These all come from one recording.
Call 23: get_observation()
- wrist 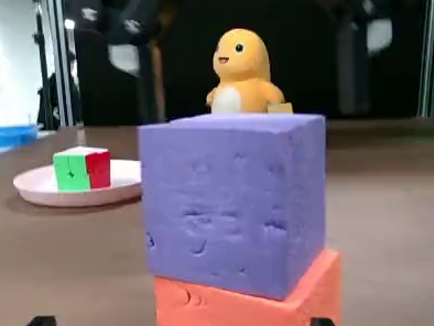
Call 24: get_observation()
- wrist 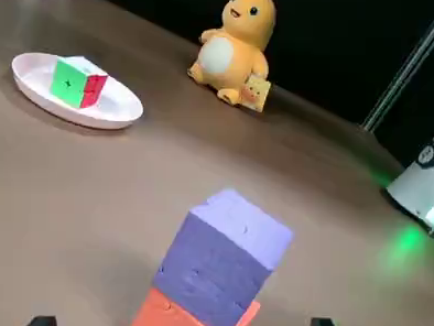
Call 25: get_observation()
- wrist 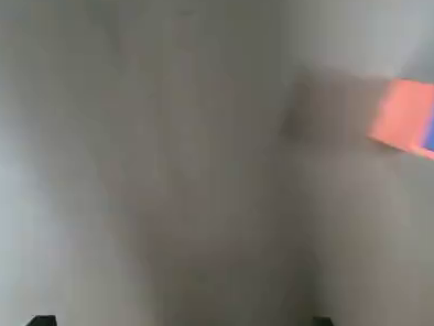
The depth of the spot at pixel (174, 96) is 14 inches.
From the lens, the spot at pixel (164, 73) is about 14 inches away.
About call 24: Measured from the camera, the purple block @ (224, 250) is 10 inches away.
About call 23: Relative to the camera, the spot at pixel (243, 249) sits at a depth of 6 inches.
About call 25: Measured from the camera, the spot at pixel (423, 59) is 17 inches away.
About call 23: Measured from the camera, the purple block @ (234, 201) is 6 inches away.
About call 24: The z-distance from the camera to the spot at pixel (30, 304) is 11 inches.
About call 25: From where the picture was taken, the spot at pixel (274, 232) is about 17 inches away.
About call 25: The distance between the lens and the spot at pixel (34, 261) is 14 inches.
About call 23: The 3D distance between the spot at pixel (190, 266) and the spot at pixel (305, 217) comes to 2 inches.
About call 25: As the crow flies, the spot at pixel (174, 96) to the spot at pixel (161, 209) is 4 inches.
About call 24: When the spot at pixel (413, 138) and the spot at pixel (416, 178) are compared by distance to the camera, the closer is the spot at pixel (416, 178).
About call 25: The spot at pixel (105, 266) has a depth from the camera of 15 inches.
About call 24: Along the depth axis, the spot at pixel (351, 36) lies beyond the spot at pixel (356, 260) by 32 inches.
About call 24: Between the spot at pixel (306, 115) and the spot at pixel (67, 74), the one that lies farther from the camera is the spot at pixel (306, 115).
